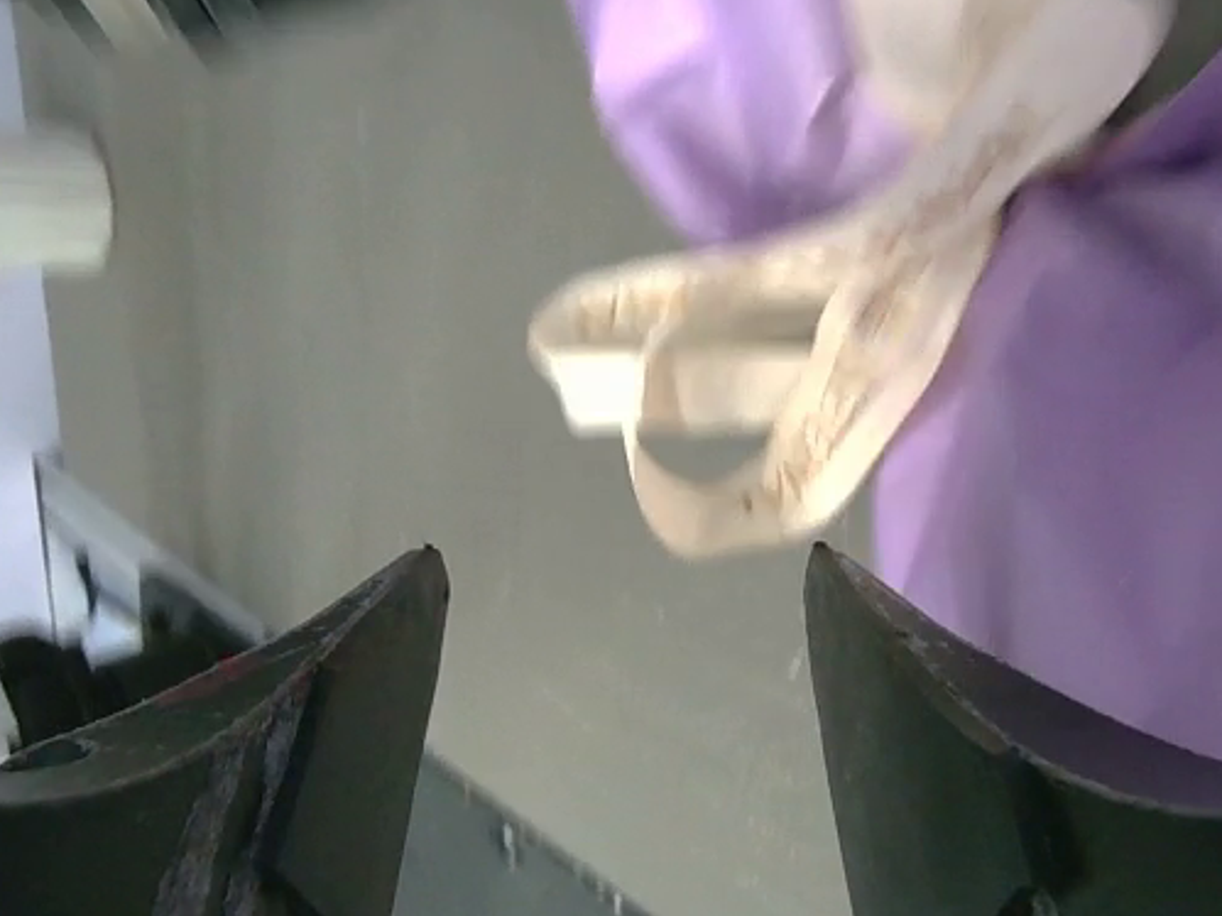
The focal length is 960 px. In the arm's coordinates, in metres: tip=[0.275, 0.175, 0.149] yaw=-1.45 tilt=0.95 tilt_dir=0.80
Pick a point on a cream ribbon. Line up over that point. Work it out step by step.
Cream ribbon: at (809, 339)
Going straight down, the gripper lands at: (902, 471)
Error right in the picture ≈ -0.022 m
Error up in the picture ≈ 0.029 m
Picture right, in the arm's axes = (cos(yaw), sin(yaw)) = (cos(-1.45), sin(-1.45)) = (0.121, -0.993)
Picture up, in the arm's axes = (-sin(yaw), cos(yaw)) = (0.993, 0.121)
Move = error right * picture right + error up * picture up = -0.022 * (0.121, -0.993) + 0.029 * (0.993, 0.121) = (0.026, 0.025) m
Goal = tip + move = (0.275, 0.175) + (0.026, 0.025) = (0.301, 0.200) m
Length of the move = sqrt(0.026^2 + 0.025^2) = 0.036 m
Lined up before the move (within 0.02 m)? 0.036 >= 0.02, so no
